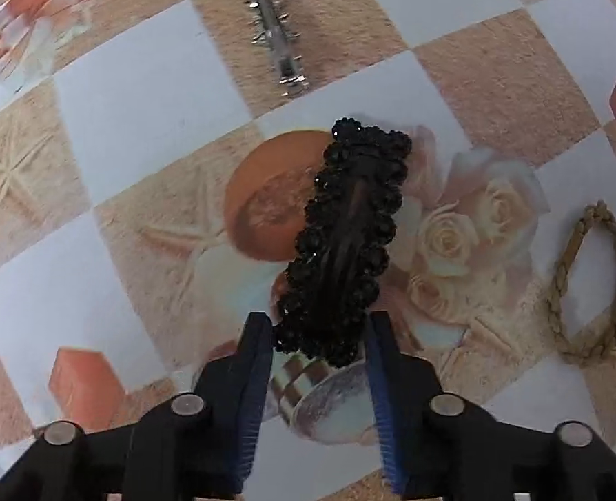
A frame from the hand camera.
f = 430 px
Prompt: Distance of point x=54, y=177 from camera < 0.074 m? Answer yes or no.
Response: No.

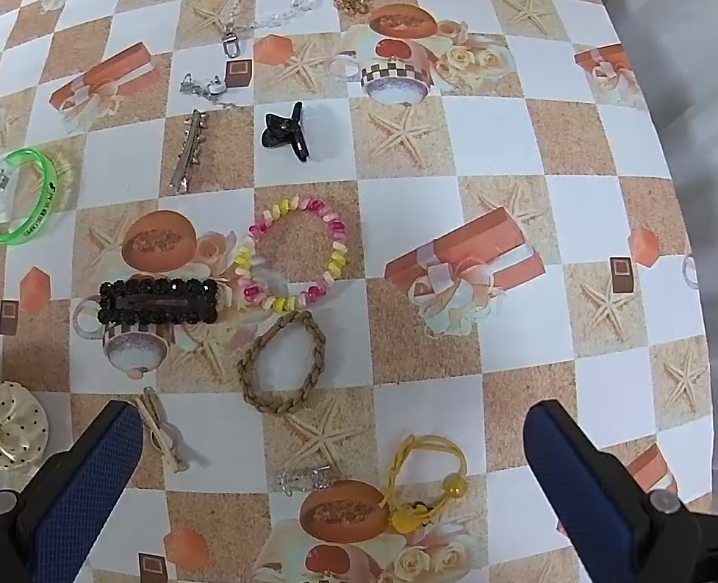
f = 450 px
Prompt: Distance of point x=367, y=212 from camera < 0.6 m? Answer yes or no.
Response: Yes.

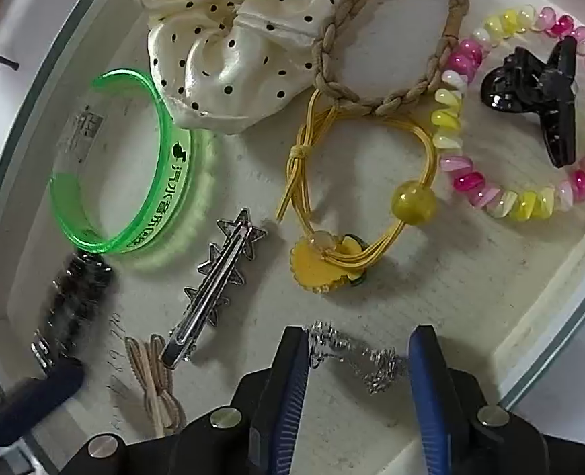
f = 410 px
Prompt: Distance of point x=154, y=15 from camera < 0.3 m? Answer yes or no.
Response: Yes.

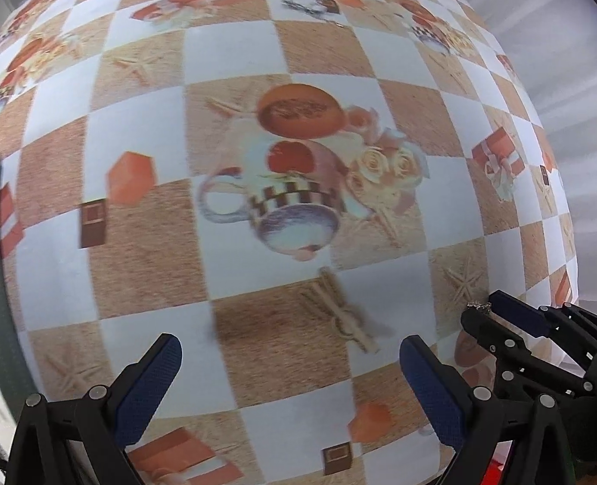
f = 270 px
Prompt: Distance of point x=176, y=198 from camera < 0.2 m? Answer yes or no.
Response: Yes.

